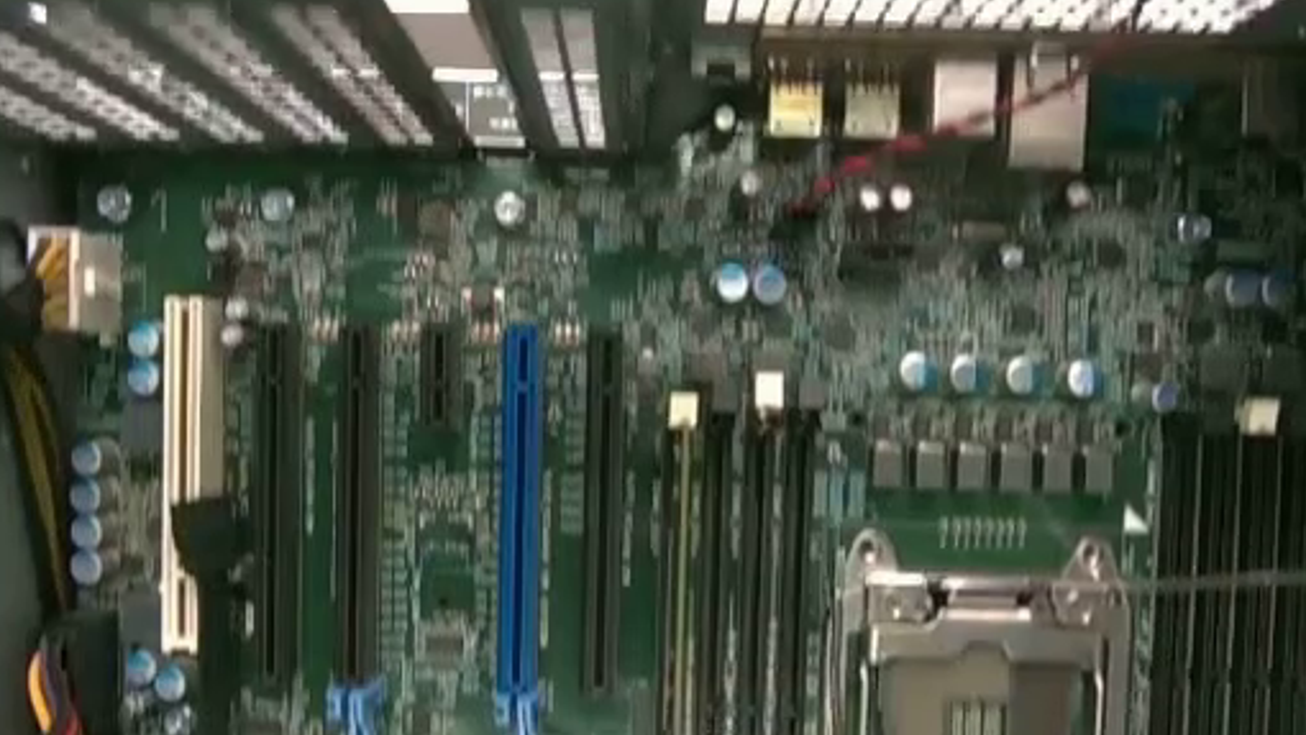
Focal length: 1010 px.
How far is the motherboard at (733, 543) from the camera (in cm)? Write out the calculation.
Physical size ≈ 27.5 cm
Edges: (75, 571), (1170, 525)
Size in pixels = sqrt((1170 - 75)^2 + (571 - 525)^2) = 1096 px
Depth = focal length * physical size / size in pixels = 1010 * 27.5 / 1096 = 25.3 cm
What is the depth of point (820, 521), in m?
0.254
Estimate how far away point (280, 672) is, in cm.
25.1
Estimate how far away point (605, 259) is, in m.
0.253
